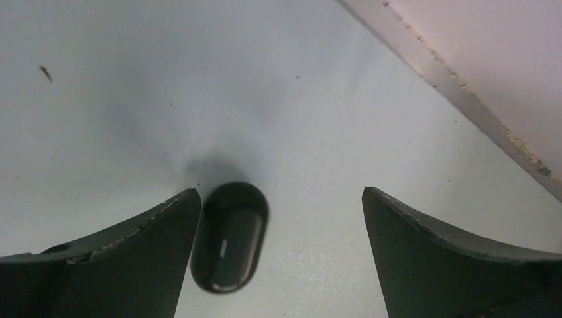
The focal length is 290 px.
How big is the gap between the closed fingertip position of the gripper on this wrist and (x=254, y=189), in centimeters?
2.2

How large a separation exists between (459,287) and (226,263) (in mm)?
111

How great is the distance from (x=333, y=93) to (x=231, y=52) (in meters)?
0.070

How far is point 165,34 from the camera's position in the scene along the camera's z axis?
5.37 inches

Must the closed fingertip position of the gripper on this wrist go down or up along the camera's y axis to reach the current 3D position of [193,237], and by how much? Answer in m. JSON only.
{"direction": "down", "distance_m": 0.022}

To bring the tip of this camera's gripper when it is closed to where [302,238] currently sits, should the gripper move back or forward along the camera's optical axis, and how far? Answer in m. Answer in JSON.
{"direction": "forward", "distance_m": 0.051}

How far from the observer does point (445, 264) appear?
0.242 ft

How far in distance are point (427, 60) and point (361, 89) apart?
65mm

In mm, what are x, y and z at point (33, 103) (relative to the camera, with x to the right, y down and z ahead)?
(-107, -24, 121)

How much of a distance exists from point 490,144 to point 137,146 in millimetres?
301

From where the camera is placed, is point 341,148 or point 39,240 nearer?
point 39,240

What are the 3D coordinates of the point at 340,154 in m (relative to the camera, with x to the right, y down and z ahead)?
(0.040, -0.003, 0.198)

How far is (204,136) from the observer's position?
15.5cm

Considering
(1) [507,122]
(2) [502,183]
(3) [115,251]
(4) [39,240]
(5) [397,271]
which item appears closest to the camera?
(3) [115,251]

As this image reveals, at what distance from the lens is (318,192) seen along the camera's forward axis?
0.646 feet

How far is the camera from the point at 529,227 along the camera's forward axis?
1.139 feet

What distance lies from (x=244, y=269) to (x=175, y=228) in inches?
2.15

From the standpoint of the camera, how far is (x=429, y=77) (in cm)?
21.7

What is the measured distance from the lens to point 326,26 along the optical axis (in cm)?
17.1

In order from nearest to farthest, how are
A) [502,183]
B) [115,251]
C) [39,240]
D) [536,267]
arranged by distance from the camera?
[536,267], [115,251], [39,240], [502,183]

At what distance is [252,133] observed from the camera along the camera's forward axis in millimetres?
167

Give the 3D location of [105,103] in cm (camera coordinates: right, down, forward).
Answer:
(-8.3, -2.6, 13.2)

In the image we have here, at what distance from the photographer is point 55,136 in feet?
0.417

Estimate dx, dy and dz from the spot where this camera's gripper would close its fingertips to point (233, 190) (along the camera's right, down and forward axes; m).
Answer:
(-0.025, -0.002, 0.006)

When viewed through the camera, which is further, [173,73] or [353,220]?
[353,220]

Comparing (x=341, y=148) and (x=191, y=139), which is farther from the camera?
(x=341, y=148)

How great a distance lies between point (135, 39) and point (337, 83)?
116 mm
